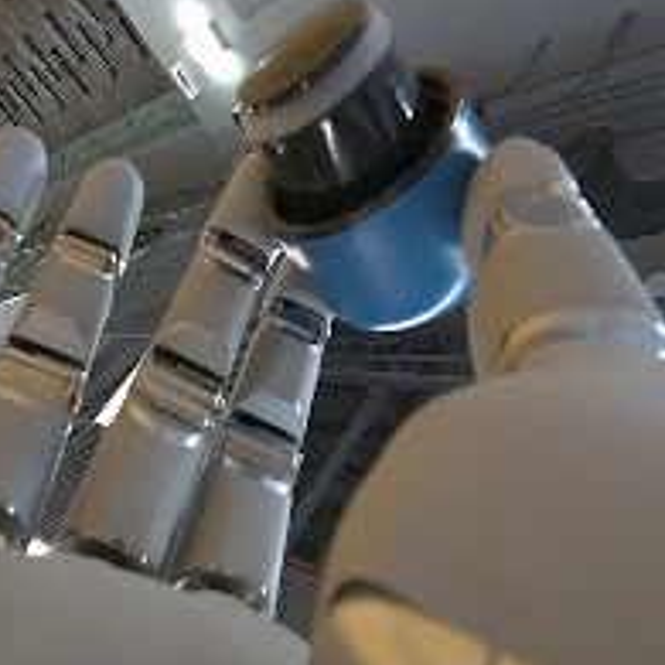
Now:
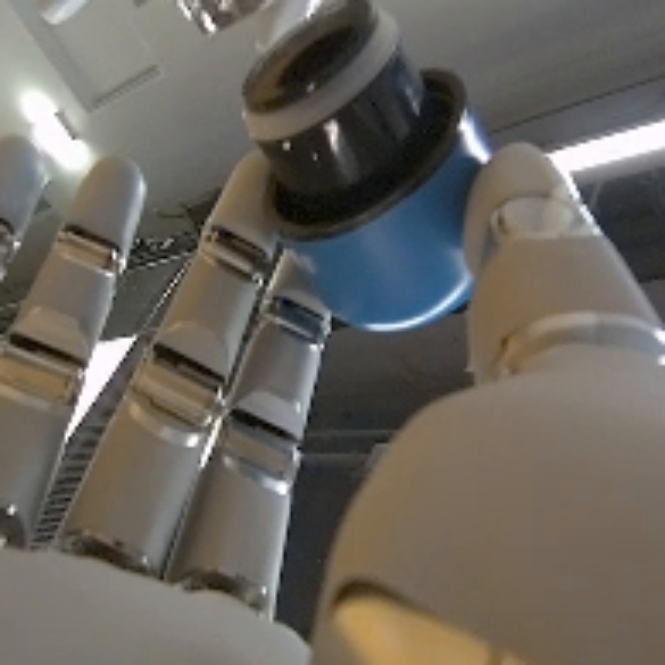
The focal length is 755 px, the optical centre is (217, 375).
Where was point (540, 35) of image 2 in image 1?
out of view
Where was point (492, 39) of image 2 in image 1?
out of view
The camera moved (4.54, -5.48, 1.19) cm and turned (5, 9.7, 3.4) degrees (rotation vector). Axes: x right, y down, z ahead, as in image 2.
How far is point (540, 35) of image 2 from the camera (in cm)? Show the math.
Match in image 1: out of view, so can't triangulate
Depth: about 356.1 cm
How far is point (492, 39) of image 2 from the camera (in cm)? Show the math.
Match in image 1: out of view, so can't triangulate
Depth: about 363.6 cm
